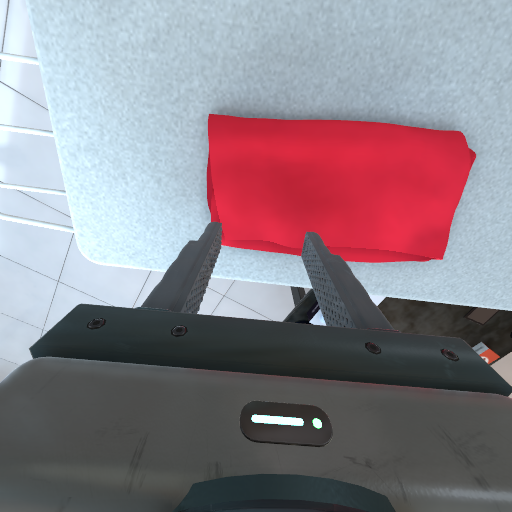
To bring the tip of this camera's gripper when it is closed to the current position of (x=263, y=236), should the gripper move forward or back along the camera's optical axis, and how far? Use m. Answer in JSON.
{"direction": "forward", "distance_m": 0.068}

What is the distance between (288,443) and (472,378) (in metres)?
0.057

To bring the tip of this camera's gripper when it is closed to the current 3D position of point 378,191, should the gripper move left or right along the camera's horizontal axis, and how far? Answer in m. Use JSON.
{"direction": "right", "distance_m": 0.124}

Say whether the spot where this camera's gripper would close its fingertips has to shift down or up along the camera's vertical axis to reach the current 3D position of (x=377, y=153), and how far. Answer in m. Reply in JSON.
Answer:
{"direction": "up", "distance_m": 0.086}

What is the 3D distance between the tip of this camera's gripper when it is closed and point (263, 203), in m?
0.061

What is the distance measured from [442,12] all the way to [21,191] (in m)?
1.598

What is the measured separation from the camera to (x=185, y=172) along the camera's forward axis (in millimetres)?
268

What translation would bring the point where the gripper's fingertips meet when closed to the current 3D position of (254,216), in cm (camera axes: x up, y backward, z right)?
(2.9, -5.4, -0.7)

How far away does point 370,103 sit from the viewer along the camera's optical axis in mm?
239

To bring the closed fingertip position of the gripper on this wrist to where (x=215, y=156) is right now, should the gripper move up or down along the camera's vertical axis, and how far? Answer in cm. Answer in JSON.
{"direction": "up", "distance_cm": 8.2}

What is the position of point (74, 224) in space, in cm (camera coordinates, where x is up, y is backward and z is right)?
(3.9, -29.7, -22.5)

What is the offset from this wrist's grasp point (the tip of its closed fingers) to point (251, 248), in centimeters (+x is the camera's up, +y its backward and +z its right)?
(-0.5, -8.2, -1.1)

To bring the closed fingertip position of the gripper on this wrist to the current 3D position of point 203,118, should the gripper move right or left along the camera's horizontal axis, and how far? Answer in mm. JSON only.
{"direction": "left", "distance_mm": 60}

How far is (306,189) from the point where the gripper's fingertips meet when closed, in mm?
85

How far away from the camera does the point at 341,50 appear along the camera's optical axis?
0.221 meters

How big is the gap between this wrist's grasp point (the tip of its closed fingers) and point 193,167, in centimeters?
12.7

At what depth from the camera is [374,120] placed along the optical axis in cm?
24.5

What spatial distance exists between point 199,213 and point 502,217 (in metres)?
0.363

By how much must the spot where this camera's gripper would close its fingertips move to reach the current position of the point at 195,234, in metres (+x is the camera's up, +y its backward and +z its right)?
(0.013, -0.092, -0.082)

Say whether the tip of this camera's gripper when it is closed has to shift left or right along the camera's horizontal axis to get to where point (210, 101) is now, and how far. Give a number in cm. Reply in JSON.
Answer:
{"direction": "left", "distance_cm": 5.1}
